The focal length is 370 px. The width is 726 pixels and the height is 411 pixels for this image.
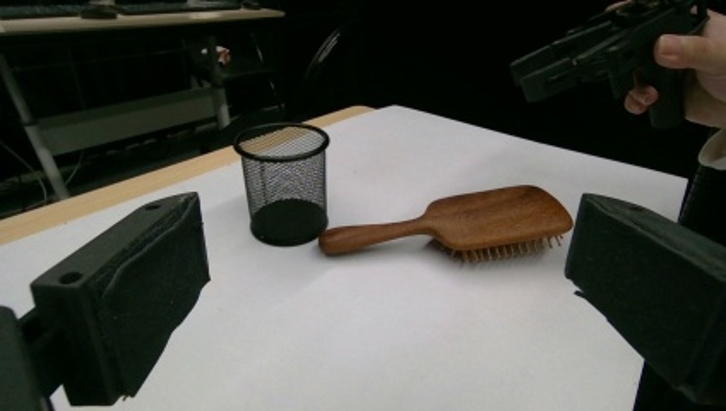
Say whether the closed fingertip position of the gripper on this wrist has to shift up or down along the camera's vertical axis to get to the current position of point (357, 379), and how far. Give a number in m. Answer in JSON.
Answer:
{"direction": "down", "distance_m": 0.117}

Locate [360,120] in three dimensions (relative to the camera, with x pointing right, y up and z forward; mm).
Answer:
(-5, 159, 694)

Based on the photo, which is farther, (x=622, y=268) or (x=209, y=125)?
(x=209, y=125)

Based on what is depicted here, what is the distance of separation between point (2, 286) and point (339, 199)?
32.2 centimetres

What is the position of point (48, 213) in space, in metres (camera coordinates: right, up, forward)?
(-0.379, -0.009, 0.444)

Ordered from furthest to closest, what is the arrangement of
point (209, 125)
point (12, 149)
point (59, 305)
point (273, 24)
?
1. point (209, 125)
2. point (12, 149)
3. point (273, 24)
4. point (59, 305)

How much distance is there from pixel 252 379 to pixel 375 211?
9.08 inches

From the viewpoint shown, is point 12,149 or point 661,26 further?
point 12,149

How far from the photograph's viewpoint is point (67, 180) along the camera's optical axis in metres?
1.75

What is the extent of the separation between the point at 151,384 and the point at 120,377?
0.750 ft

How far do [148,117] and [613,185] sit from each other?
1.76m

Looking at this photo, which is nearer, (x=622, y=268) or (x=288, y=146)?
(x=622, y=268)

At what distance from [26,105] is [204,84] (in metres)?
0.88

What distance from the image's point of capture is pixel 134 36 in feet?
3.55

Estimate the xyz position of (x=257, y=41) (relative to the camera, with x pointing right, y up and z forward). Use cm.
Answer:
(-65.2, 101.4, 229.0)

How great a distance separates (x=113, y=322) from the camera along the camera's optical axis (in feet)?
0.20

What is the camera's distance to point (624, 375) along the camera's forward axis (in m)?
0.26

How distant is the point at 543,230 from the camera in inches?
13.58

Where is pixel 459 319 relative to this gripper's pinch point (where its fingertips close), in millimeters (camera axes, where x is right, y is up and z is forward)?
(68, -90, 189)

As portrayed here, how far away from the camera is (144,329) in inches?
2.69

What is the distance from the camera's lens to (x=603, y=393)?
0.815 feet

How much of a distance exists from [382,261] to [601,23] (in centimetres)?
29.8

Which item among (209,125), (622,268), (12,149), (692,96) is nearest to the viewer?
(622,268)

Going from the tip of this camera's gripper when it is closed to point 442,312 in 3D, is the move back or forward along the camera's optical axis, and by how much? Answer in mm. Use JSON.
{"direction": "forward", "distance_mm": 194}

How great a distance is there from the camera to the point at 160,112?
1.67m

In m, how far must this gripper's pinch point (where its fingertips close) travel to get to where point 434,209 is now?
0.27

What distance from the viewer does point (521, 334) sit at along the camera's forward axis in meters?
0.29
